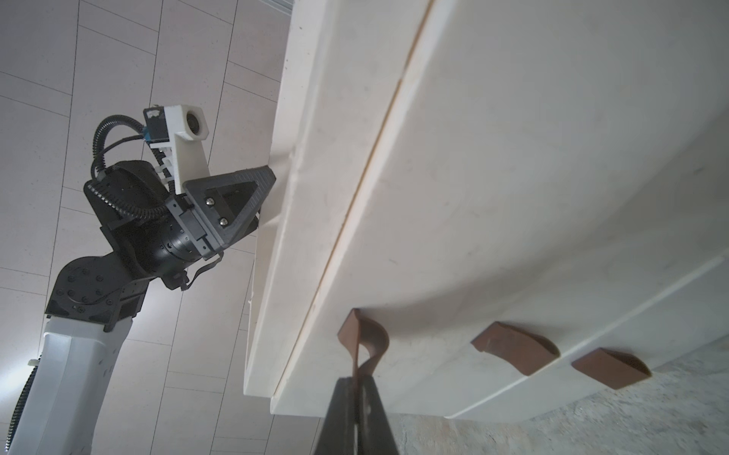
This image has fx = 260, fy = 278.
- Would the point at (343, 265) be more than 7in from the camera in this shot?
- no
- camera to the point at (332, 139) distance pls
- roughly 6.4cm
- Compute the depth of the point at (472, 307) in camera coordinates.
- roughly 11.9cm
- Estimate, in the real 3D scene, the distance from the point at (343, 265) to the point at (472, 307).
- roughly 6.8cm
